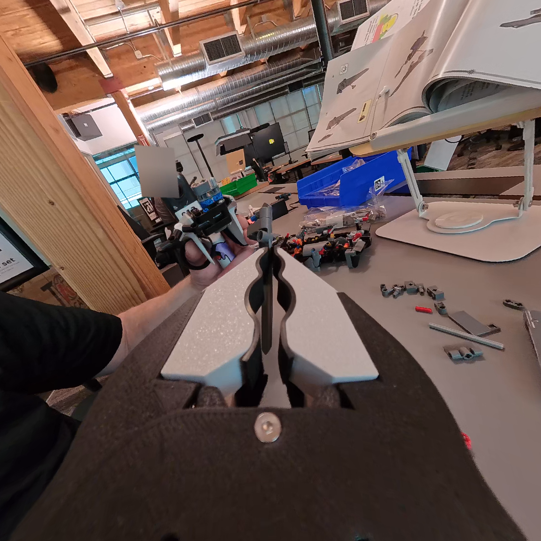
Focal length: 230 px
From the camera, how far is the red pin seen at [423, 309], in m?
around 0.257 metres
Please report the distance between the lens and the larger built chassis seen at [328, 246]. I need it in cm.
around 42.8 centimetres
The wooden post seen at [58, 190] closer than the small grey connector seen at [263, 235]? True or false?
false
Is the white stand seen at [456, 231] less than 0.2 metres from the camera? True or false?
false
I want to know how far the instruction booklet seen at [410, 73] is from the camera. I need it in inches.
around 13.1 inches
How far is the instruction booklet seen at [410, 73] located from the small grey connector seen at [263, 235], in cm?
around 38.9 centimetres
